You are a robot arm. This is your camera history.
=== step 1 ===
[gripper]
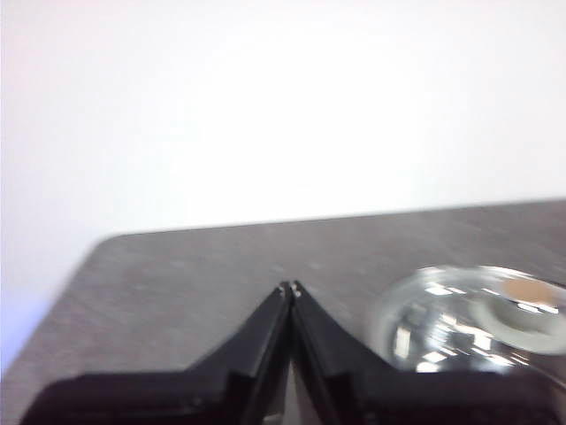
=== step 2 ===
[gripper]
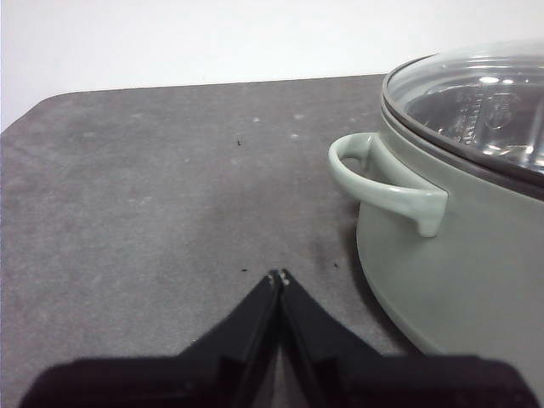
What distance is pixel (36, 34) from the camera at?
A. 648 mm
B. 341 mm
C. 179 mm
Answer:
A.
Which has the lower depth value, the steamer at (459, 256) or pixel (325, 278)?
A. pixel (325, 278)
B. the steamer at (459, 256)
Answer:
B.
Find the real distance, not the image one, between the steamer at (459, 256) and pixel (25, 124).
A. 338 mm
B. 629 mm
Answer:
B.
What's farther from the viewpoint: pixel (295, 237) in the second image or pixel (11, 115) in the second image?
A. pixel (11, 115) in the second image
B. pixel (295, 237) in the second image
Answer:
A.
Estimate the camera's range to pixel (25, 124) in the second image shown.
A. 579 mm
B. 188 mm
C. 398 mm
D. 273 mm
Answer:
A.
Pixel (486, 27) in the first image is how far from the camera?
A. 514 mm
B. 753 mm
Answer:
B.
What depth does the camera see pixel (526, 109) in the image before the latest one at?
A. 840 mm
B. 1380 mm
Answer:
A.
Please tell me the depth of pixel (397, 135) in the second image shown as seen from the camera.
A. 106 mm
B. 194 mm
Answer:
B.
